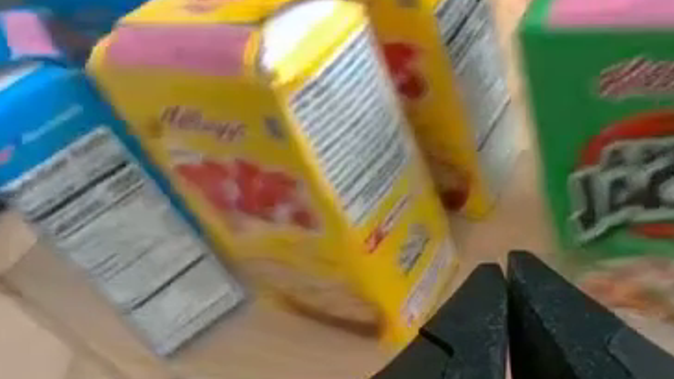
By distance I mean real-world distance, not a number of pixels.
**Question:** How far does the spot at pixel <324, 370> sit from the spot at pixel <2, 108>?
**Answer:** Approximately 13.8 cm.

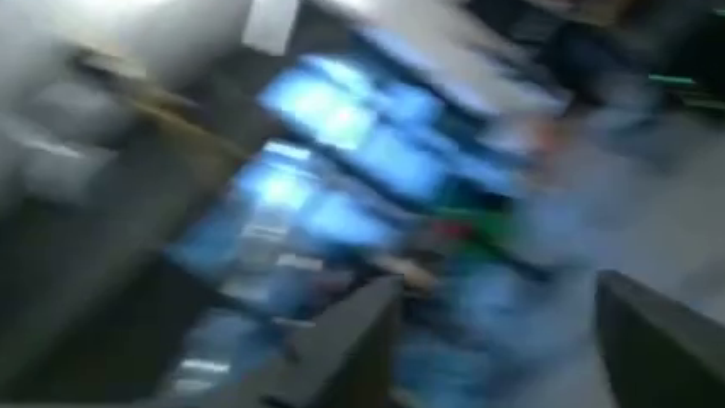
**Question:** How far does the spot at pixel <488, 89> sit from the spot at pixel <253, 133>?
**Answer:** Approximately 156.8 cm.

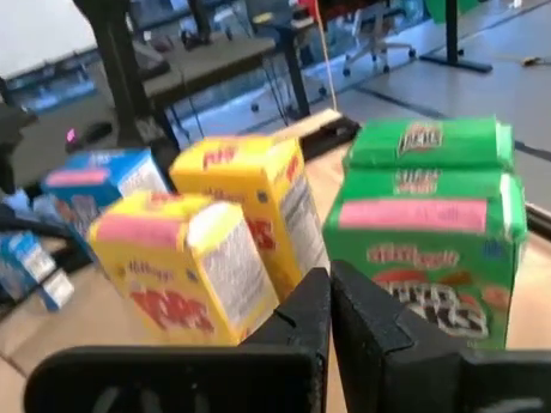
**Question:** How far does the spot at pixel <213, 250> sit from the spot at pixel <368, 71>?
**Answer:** Approximately 384.3 cm.

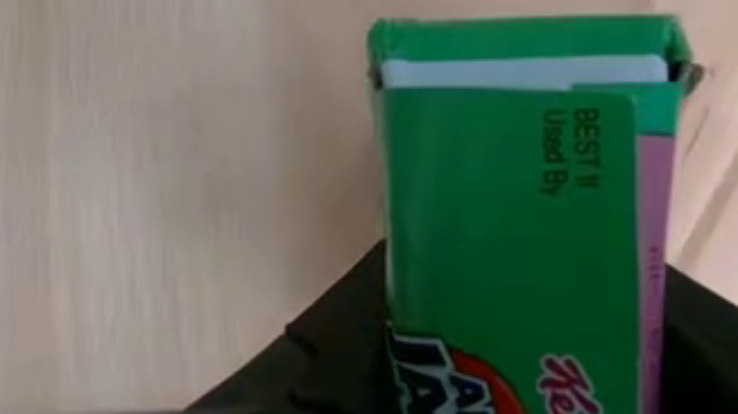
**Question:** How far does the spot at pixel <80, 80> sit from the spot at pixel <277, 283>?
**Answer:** Approximately 7.0 cm.

